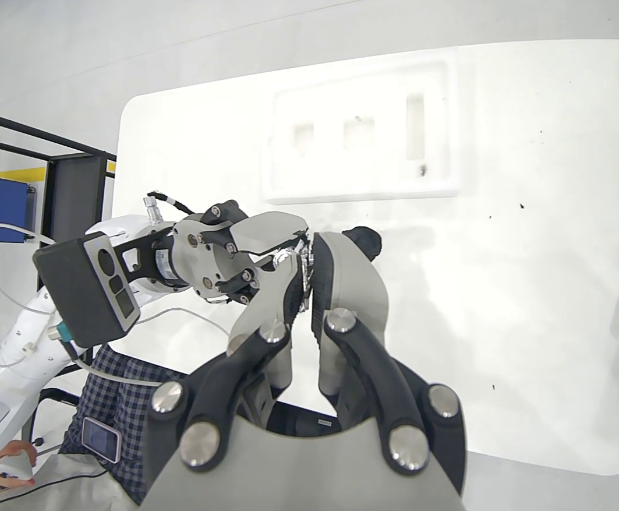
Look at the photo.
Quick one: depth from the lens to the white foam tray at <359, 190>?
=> Roughly 0.420 meters.
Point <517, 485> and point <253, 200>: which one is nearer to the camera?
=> Point <253, 200> is closer to the camera.
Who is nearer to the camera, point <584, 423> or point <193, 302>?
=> Point <584, 423>, I think.
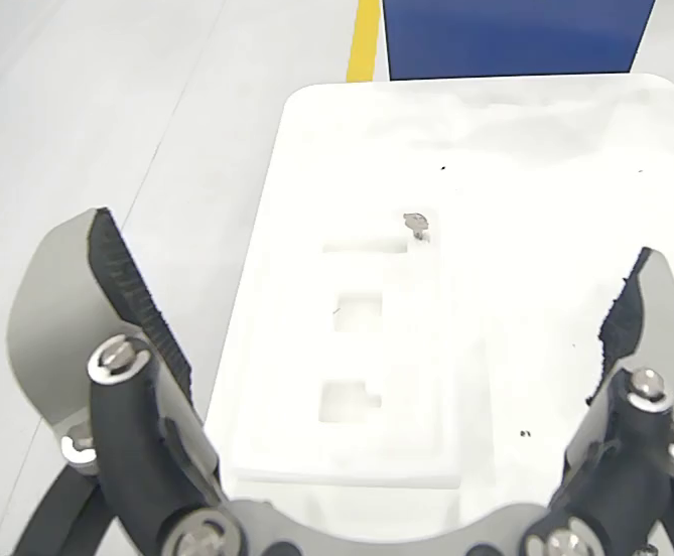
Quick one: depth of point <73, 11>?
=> Roughly 2.262 meters.
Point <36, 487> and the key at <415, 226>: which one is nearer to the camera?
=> The key at <415, 226> is closer to the camera.
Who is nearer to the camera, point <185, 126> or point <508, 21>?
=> Point <508, 21>, I think.
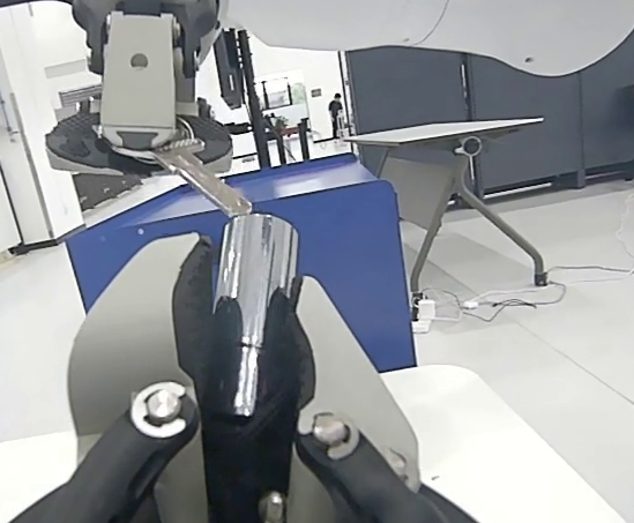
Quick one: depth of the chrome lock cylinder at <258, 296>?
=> Roughly 0.120 meters.
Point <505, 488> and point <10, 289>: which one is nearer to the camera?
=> Point <505, 488> is closer to the camera.
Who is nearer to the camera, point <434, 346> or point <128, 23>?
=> Point <128, 23>, I think.
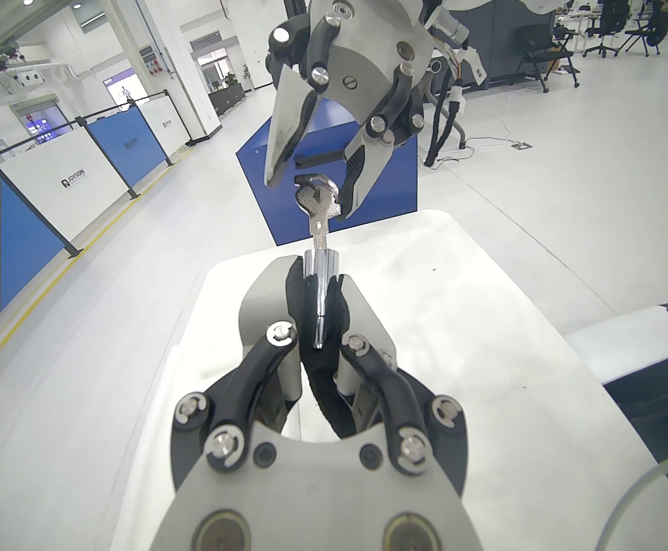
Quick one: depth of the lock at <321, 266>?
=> Roughly 0.124 meters.
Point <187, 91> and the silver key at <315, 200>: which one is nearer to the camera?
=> The silver key at <315, 200> is closer to the camera.
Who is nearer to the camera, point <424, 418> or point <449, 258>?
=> Point <424, 418>, I think.
